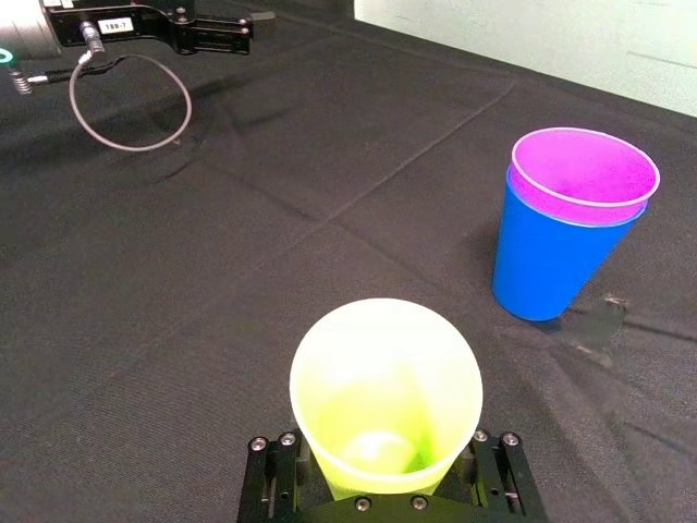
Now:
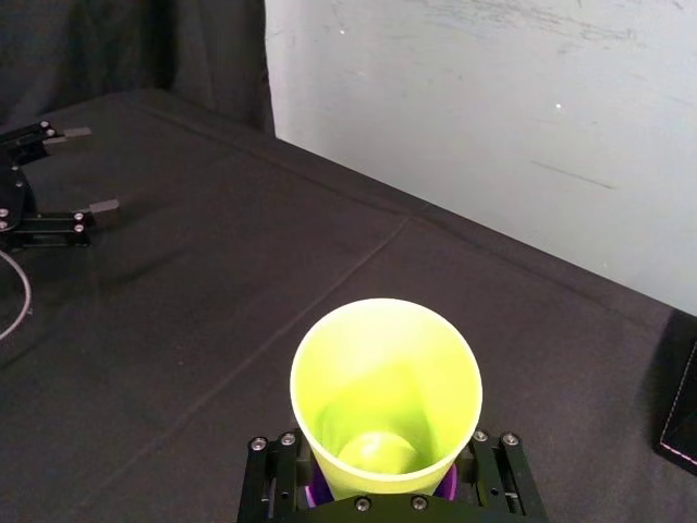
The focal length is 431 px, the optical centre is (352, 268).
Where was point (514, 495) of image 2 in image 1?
on the gripper
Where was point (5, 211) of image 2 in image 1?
[183, 9]
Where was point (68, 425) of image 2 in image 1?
[235, 216]
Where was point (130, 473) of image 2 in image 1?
[300, 247]
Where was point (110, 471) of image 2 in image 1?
[282, 246]
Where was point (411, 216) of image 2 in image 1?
[519, 80]
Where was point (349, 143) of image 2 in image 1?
hidden
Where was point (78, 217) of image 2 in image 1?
[242, 22]
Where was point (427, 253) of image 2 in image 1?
[541, 106]
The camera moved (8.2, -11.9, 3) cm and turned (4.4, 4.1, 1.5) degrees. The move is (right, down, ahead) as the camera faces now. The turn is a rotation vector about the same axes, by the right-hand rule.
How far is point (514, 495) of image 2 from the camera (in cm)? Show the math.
In image 1: it moves with the camera, so can't triangulate
Depth ≈ 13.8 cm
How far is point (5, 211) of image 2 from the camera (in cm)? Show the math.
In image 1: (183, 9)
Lens distortion: small
Without the rotation = (183, 9) rotated by (-4.4, -4.1, -1.5) degrees = (148, 50)
Parallax in y = 50 - 211 = -161 px
Pixels from centre = 50 - 268 = -218 px
Depth = (focal length × move down - pixels from centre × move ahead) / parallax = (431 × (-11.9) - (-218) × 3) / (-161) = (-5128.9 - (-654)) / (-161) = -4474.9 / (-161) = 27.8 cm
